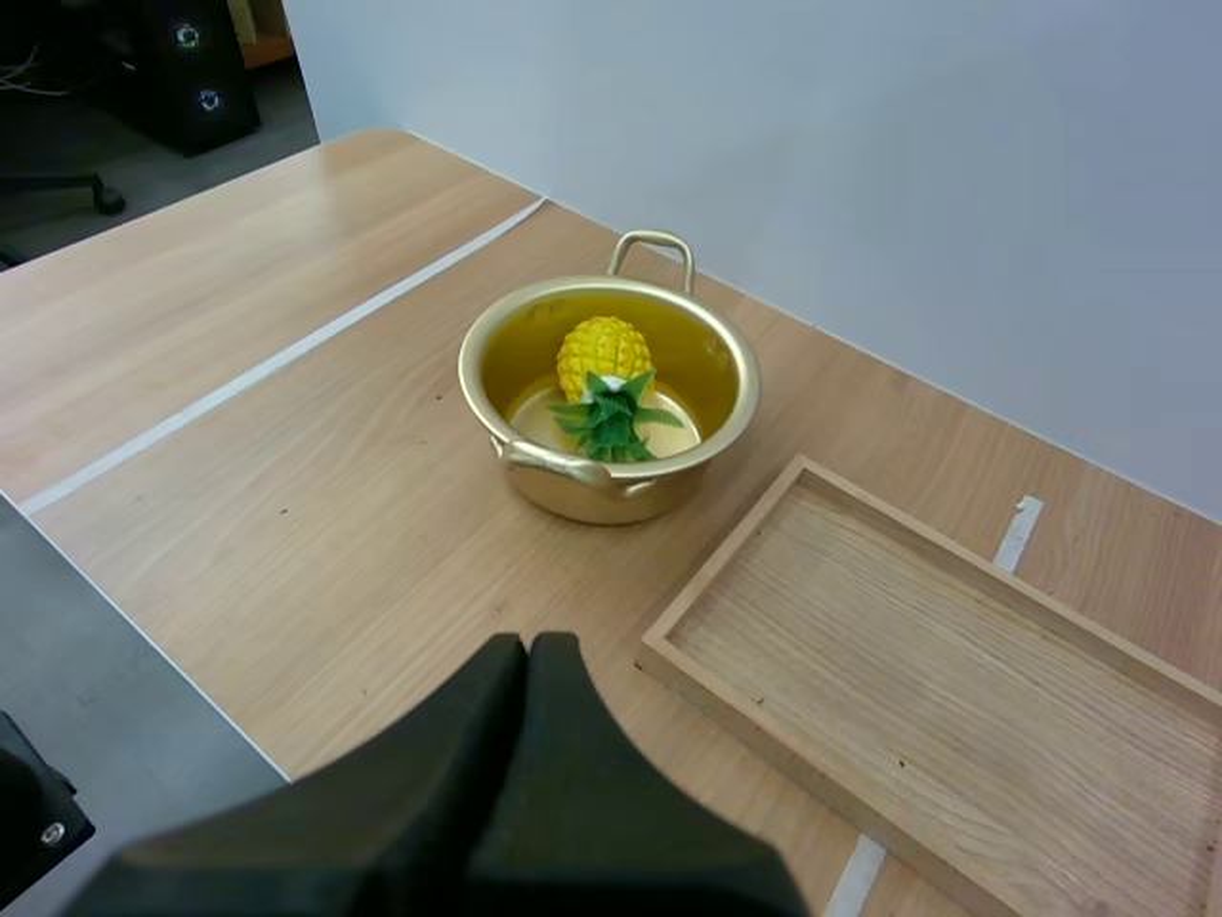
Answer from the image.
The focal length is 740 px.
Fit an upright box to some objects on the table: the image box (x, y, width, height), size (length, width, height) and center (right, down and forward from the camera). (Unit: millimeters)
1. gold metal pot: [458, 231, 302, 292], [168, 164, 91], [-4, -37, 429] mm

